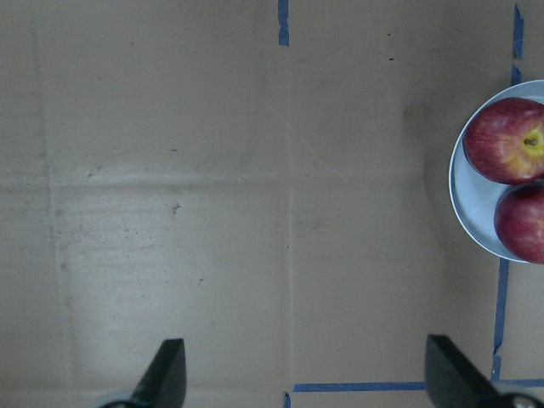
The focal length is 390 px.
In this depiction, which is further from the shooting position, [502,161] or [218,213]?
[218,213]

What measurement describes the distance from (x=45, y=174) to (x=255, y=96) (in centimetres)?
23.3

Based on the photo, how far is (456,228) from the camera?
418mm

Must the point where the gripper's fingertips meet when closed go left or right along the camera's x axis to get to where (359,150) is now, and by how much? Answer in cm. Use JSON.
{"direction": "right", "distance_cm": 7.5}

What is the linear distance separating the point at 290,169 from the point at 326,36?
137mm

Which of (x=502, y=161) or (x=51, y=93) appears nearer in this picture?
(x=502, y=161)

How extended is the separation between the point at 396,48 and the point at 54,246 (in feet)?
1.34

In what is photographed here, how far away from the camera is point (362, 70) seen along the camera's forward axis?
395mm

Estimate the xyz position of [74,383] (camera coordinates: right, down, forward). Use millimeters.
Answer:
(-228, 205, 440)

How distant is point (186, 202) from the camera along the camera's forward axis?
1.353 feet

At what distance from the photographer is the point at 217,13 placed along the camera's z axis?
1.269 feet

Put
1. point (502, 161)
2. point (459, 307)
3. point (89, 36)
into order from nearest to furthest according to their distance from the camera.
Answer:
point (502, 161)
point (89, 36)
point (459, 307)

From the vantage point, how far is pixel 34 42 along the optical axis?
0.39 meters

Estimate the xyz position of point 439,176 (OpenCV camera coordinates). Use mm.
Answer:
(170, -26, 410)

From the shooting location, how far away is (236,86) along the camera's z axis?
1.301 feet

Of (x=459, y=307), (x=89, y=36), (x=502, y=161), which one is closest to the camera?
(x=502, y=161)

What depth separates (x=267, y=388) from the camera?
17.41 inches

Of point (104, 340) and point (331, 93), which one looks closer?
point (331, 93)

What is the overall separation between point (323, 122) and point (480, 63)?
0.553 feet

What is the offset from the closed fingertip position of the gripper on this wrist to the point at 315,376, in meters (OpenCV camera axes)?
(0.032, 0.137, 0.281)

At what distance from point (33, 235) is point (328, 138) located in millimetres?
328

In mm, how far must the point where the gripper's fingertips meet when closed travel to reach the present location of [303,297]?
272

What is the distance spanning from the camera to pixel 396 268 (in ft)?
1.39

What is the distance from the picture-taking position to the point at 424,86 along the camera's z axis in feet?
1.30

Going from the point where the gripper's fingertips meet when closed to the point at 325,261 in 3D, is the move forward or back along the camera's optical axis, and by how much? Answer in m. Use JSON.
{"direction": "forward", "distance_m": 0.263}

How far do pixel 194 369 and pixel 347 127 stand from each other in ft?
1.02

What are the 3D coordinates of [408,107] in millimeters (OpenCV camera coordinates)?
(134, -96, 400)
